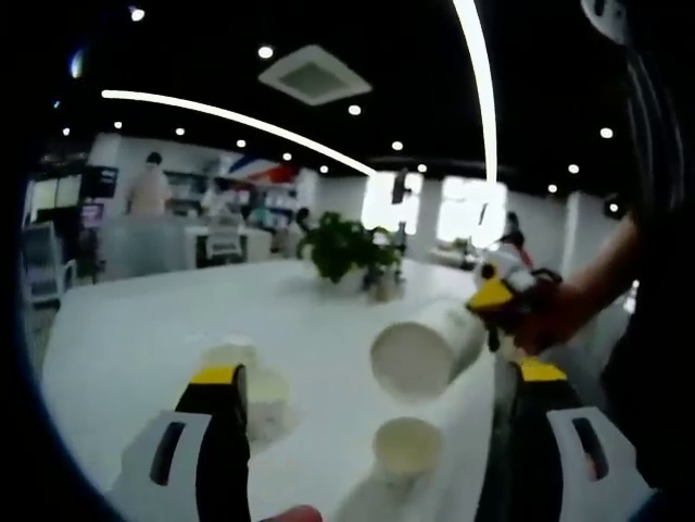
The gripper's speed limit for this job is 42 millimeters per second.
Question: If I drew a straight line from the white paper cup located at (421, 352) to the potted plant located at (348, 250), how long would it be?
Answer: roughly 0.692 m

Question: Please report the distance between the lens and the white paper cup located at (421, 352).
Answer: roughly 0.127 m

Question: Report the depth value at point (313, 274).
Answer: roughly 1.121 m

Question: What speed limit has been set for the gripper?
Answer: The gripper's speed limit is 42 millimeters per second.

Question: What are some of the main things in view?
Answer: Table, cups, leafy plant, gripper, ceiling lights

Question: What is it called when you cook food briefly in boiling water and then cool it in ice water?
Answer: Blanching

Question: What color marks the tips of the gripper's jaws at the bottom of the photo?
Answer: Yellow

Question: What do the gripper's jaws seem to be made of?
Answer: Mostly plastic

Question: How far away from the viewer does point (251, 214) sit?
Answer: roughly 3.732 m

